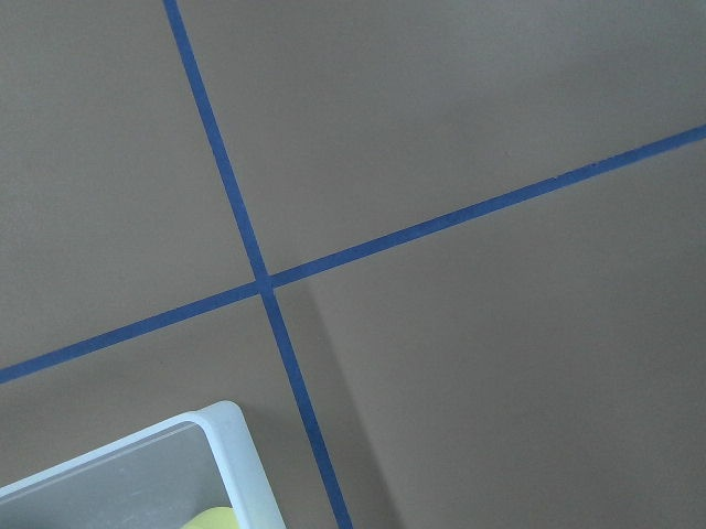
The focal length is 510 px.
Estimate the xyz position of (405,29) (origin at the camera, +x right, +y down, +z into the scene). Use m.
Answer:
(0.040, -0.185, 0.398)

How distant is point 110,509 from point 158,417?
73 mm

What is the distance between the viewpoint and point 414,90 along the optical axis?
39.4 centimetres

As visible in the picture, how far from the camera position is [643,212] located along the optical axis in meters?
0.388

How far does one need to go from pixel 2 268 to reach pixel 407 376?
31.1 centimetres

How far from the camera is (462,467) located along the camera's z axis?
372 mm

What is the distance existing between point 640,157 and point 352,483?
0.327m

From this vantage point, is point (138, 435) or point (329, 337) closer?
point (138, 435)

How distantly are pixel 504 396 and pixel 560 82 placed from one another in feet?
0.800

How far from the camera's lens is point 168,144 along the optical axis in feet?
1.276

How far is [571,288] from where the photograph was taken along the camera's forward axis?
0.383 meters

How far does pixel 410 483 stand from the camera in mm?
371

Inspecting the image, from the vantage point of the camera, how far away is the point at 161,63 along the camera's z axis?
394mm

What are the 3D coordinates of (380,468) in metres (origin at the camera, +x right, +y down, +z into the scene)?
(0.019, 0.146, 0.372)

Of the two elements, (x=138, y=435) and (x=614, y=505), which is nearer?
(x=138, y=435)

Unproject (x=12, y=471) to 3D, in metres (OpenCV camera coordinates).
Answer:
(-0.246, 0.147, 0.369)

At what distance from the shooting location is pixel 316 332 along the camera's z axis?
1.244 feet

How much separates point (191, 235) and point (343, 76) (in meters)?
0.168

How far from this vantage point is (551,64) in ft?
1.303

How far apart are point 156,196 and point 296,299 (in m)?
0.131
